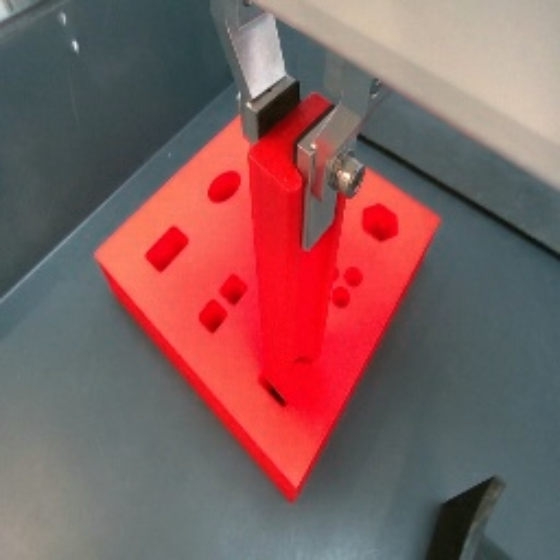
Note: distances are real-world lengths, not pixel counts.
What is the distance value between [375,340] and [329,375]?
0.043 metres

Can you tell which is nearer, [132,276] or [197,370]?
[197,370]

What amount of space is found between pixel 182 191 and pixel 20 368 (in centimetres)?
18.9

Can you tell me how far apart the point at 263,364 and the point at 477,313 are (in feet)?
0.753

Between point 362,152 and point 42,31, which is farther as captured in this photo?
point 362,152

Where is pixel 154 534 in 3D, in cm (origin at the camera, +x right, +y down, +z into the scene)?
(-8.8, 14.1, 24.9)

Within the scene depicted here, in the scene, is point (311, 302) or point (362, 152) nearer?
point (311, 302)

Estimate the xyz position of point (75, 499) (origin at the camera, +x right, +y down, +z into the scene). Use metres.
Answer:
(-0.152, 0.126, 0.258)

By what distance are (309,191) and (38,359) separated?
0.303 meters

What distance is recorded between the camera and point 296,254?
0.148 meters

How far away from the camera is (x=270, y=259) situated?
0.508 ft

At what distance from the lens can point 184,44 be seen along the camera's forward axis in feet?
1.374

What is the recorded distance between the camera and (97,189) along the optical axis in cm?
38.7

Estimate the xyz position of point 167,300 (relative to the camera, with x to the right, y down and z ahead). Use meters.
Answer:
(-0.087, 0.013, 0.278)

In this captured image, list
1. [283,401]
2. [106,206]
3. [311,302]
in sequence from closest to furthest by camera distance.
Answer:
1. [311,302]
2. [283,401]
3. [106,206]

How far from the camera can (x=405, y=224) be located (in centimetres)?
31.5

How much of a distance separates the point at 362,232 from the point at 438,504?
0.175m

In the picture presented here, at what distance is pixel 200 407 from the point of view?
29.1 cm

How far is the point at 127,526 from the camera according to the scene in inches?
9.88

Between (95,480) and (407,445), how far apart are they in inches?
9.85

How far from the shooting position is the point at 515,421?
285 millimetres

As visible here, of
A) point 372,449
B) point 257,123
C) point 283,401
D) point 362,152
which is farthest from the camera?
point 362,152

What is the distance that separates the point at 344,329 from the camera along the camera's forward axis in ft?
0.878
